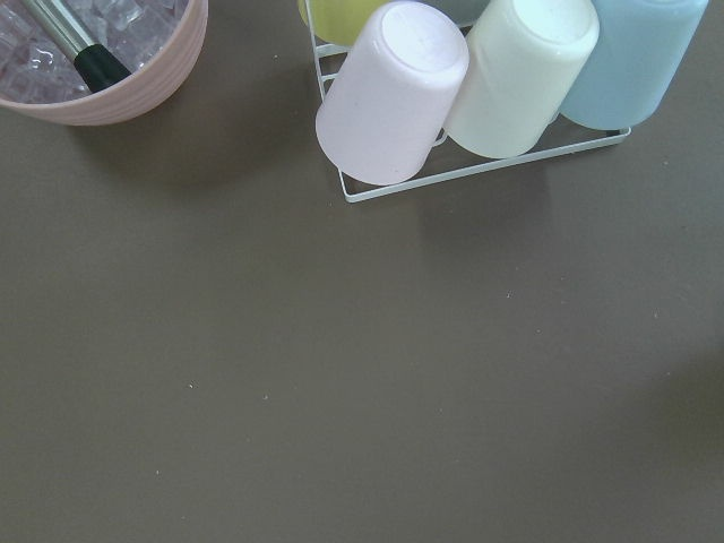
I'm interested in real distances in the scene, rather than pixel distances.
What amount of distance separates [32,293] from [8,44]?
0.193 m

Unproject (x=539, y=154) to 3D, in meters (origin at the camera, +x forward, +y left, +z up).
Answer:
(0.410, -0.138, 0.094)

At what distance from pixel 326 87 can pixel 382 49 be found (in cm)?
18.6

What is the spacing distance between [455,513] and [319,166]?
0.280 meters

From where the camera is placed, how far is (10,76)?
400mm

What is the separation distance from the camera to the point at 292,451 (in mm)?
386

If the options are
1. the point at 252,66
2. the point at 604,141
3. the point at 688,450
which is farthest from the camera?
the point at 252,66

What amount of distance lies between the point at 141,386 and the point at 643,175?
420 millimetres

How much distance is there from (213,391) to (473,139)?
25.9cm

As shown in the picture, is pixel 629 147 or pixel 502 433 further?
pixel 629 147

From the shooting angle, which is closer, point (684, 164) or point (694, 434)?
point (694, 434)

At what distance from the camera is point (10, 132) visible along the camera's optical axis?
43.8cm

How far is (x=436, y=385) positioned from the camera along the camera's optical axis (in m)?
0.390

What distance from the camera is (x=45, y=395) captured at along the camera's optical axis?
39.9 cm

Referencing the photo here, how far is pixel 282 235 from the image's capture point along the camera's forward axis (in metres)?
0.414

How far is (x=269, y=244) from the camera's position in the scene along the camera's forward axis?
0.413 m

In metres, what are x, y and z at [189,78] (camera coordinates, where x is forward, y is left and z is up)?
(0.440, 0.145, 0.164)

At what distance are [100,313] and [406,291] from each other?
238 mm

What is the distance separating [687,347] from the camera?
389mm

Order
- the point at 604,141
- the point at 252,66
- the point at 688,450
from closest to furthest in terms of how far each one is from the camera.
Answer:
the point at 688,450 < the point at 604,141 < the point at 252,66

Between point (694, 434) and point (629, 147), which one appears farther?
point (629, 147)

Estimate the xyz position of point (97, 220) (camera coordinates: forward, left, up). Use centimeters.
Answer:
(42.2, 21.2, 4.4)

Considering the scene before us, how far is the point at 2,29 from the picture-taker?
403 millimetres
